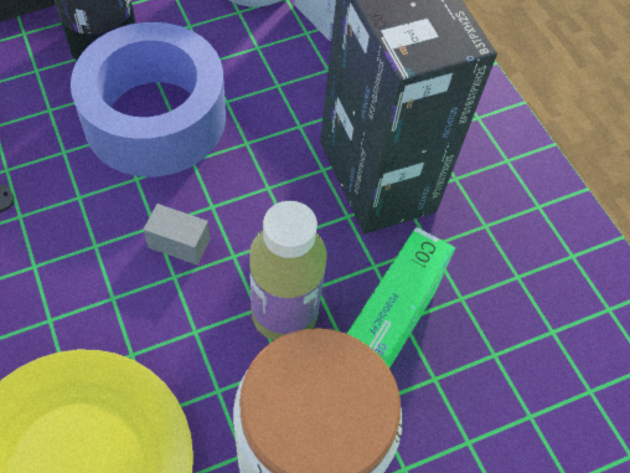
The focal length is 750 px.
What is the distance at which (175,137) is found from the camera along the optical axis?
543mm

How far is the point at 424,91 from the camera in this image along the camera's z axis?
435 millimetres

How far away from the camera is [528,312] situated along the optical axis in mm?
538

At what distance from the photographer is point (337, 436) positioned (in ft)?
1.213

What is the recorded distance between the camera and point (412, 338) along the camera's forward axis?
522 millimetres

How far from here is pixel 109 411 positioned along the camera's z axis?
47.8 centimetres

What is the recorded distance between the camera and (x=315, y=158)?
594mm

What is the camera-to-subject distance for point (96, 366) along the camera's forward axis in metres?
0.482

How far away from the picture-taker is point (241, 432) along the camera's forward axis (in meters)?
0.385
